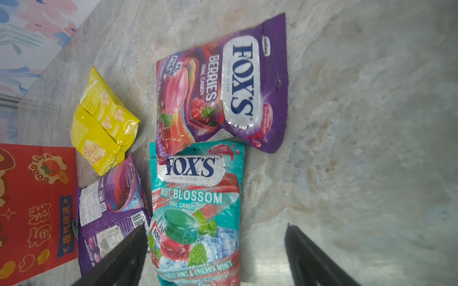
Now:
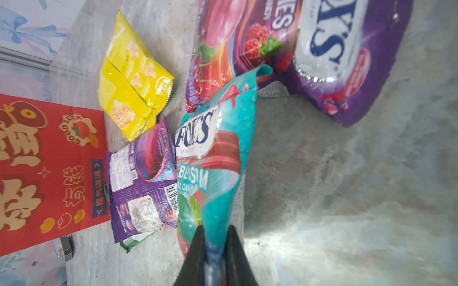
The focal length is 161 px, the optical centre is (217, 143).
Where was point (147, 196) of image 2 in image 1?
[115, 226]
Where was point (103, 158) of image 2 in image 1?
[72, 194]
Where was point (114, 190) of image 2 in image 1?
[82, 224]
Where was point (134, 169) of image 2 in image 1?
[103, 201]
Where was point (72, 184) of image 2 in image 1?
[37, 223]
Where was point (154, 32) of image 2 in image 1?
[124, 81]
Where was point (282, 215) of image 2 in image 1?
hidden
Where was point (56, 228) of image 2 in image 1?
[17, 272]
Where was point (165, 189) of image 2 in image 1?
[132, 217]
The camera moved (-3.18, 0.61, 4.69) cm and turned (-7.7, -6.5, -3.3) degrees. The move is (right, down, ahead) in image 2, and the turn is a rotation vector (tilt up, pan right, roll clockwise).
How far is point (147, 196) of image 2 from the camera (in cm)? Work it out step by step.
Same point in image 1: (115, 226)
Lens distortion: small
Without the rotation = (115, 226) rotated by (7.7, 6.5, 3.3) degrees = (140, 191)
Disparity in x = 140 - 147 = -7 px, too small to triangulate
Estimated depth ≈ 20.5 cm
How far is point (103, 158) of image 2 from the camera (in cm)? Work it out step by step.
Same point in image 1: (72, 194)
Lens distortion: small
Without the rotation = (72, 194) rotated by (7.7, 6.5, 3.3) degrees = (104, 161)
Disparity in y = 161 - 158 = 3 px, too small to triangulate
Estimated depth ≈ 31.6 cm
